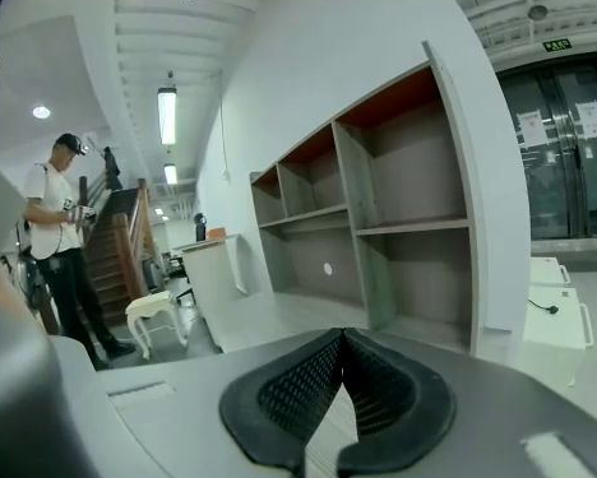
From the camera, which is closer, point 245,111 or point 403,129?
point 403,129

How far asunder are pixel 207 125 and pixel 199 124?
361mm

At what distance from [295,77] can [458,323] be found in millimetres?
1044

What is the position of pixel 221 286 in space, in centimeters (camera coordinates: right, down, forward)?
(-51.5, 30.7, 126.5)

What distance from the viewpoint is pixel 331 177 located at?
627 mm

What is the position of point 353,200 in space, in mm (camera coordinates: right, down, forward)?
(125, -89, 423)

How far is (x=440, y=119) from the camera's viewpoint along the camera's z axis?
29.2 cm

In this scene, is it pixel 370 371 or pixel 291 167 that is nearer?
pixel 370 371

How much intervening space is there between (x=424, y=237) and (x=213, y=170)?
2545 mm

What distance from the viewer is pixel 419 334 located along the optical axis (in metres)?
0.371

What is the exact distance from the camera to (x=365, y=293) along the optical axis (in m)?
0.430

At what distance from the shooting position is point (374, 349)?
0.256 feet

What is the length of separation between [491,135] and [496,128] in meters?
0.018

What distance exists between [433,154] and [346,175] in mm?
202

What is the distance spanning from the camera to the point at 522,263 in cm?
21.0

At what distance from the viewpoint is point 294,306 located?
2.424 ft

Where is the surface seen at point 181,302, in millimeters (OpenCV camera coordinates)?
(-1703, 898, 2629)

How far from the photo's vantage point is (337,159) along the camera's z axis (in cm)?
58.5

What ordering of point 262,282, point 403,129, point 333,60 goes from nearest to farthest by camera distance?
1. point 403,129
2. point 333,60
3. point 262,282

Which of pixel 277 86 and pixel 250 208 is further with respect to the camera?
pixel 250 208

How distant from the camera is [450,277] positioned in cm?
34.8

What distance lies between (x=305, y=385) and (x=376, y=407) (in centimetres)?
3.6

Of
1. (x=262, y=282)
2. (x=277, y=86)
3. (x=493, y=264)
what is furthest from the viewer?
(x=262, y=282)
